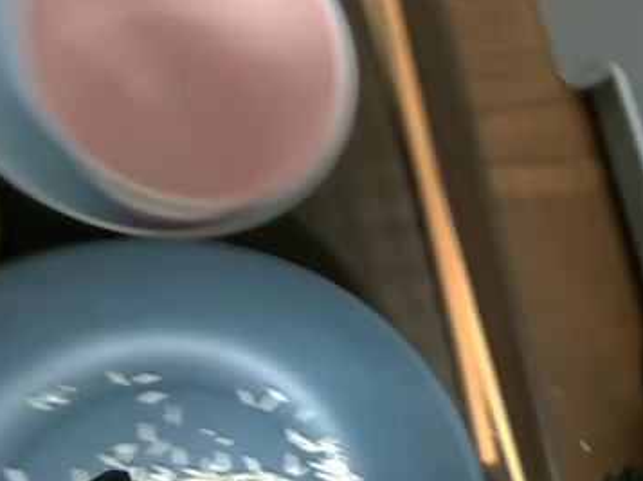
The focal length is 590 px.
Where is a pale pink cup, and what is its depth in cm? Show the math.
Location: (186, 60)
Edges: (29, 93), (355, 93)
Span in the image = 355 - 29 = 326 px
True span ~ 7.5 cm
Distance = focal length * true span / span in the image = 590 * 7.5 / 326 = 13.6 cm
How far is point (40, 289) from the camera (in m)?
0.160
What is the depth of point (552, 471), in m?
0.268
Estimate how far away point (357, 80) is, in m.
0.251
